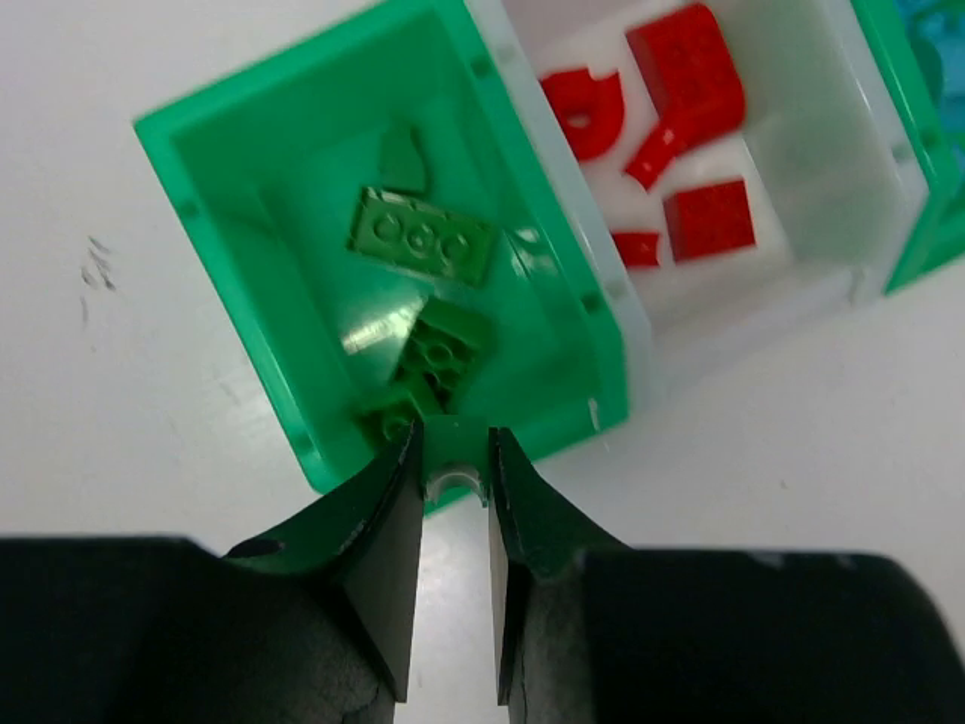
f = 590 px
Does hugging the left side of the frame give more or less clearance from the white container at (822, 154) than hugging the right side? Answer: more
Looking at this photo directly, which side of the picture is the white container at (822, 154) on, left or right? Answer: right
